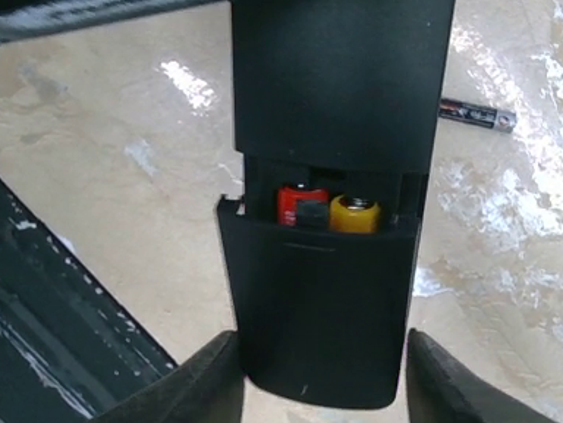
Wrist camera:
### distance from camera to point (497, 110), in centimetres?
26.7 centimetres.

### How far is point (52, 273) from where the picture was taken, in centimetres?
32.9 centimetres.

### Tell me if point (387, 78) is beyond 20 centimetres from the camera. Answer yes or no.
No.

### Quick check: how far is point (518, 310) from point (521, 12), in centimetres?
14.6 centimetres.

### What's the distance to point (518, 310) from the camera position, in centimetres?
29.3 centimetres.

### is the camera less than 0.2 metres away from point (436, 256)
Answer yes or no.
No.

